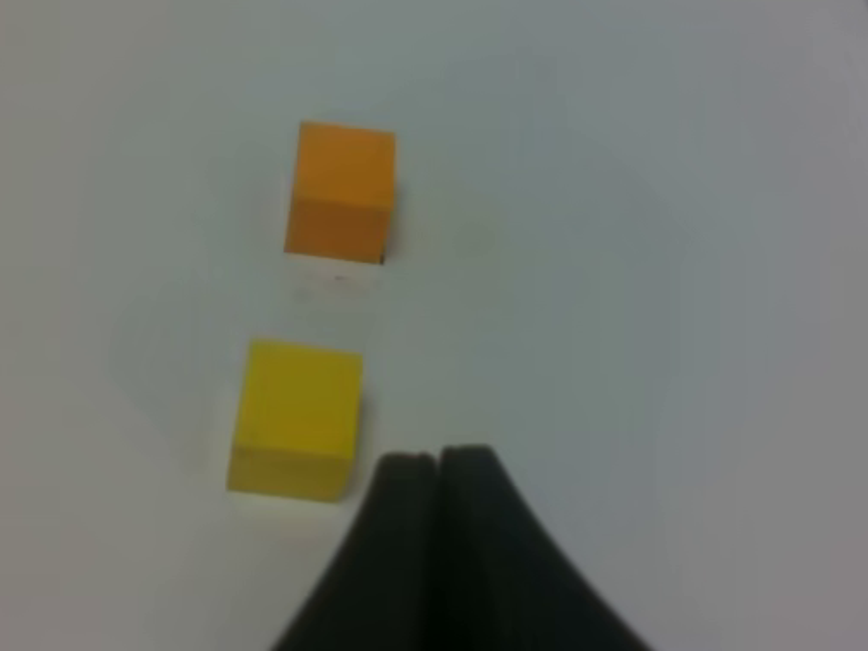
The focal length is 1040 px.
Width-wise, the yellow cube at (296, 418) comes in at 4.2 cm.
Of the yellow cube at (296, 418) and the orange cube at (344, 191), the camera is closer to the yellow cube.
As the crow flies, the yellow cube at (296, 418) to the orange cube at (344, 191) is 10.1 cm.
